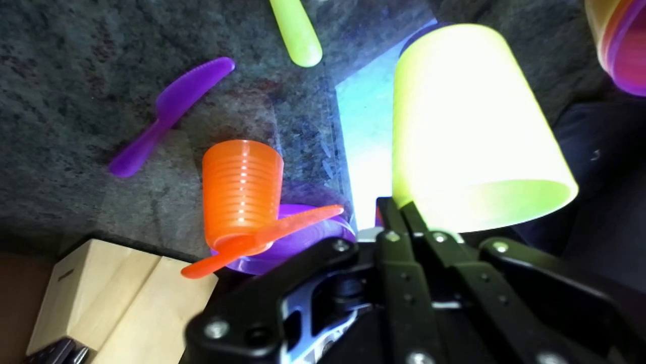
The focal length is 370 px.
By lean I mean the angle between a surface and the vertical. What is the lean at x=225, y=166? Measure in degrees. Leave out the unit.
10
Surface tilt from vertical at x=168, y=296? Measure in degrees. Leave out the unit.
3
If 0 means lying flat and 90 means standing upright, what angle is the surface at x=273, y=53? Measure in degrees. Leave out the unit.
0
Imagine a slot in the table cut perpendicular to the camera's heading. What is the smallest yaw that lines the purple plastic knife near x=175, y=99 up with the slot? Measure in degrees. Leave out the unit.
44
